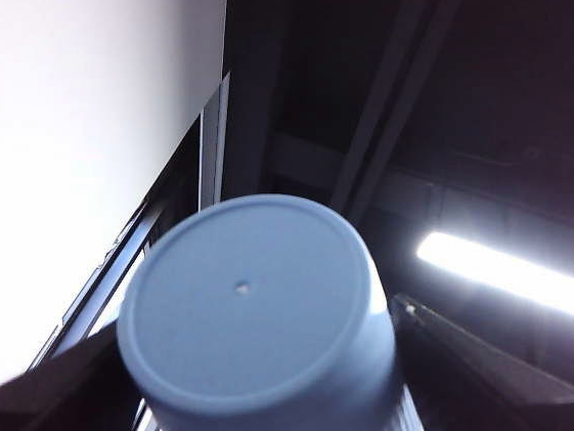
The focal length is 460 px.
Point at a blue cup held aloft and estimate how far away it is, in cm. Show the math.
Location: (248, 300)
Opposite edges: (139, 387), (389, 314)
Size in pixels = sqrt((389 - 139)^2 + (387 - 314)^2) = 260 px
True size: about 5.3 cm
Depth = focal length * true size / size in pixels = 460 * 5.3 / 260 = 9.4 cm
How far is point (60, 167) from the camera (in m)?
1.06
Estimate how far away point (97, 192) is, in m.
1.26
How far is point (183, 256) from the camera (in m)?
0.11
